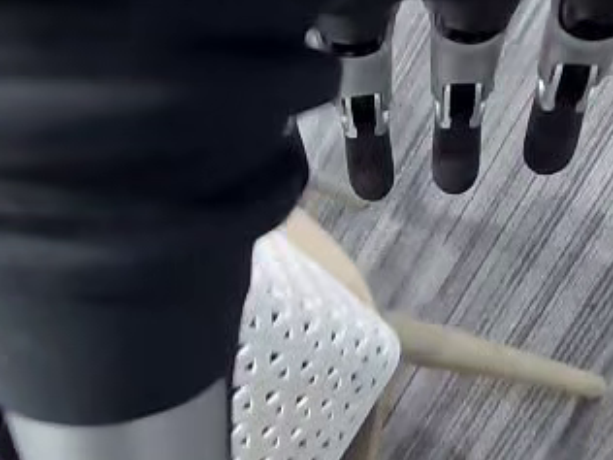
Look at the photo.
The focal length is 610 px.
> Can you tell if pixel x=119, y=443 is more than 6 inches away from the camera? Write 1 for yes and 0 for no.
0
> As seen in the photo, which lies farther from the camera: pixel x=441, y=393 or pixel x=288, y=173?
pixel x=441, y=393
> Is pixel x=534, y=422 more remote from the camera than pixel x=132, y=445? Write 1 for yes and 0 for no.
1
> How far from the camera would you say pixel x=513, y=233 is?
24.4 inches
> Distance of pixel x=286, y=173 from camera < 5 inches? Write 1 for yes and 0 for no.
1
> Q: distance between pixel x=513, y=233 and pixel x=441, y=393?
7.1 inches
